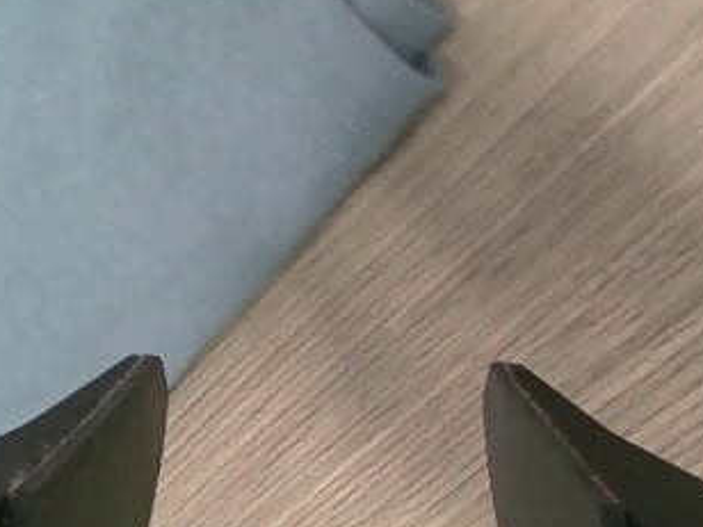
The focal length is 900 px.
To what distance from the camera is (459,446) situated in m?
0.190

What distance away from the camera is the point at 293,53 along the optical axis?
0.200 meters

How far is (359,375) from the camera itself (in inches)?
7.86

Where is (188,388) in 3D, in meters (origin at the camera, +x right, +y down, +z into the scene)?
(-0.041, 0.031, 0.221)

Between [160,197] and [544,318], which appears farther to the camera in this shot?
[160,197]

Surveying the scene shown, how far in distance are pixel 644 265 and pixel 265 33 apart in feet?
0.318

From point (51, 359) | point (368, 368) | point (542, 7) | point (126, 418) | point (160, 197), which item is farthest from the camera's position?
point (51, 359)

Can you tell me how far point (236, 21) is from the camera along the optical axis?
0.676 feet

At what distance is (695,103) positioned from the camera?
165 mm

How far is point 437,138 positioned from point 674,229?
5.1 cm

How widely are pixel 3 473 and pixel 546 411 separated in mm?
68

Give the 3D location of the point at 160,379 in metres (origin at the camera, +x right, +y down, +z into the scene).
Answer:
(-0.031, 0.019, 0.147)

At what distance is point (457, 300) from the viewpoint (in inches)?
7.41

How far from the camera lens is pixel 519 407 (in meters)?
0.126

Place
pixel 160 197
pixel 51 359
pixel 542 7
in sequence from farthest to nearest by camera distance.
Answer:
pixel 51 359, pixel 160 197, pixel 542 7

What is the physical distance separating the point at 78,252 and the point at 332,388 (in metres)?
0.080

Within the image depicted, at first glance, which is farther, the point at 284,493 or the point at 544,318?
the point at 284,493

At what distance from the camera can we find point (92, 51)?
0.225 metres

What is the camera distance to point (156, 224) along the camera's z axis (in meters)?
0.221

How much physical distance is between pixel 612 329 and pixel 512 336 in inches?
0.79

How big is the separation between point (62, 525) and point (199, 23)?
0.143 metres

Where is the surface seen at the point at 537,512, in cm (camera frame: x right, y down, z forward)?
(2.3, 3.2, 11.3)

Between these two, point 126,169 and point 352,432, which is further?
point 126,169
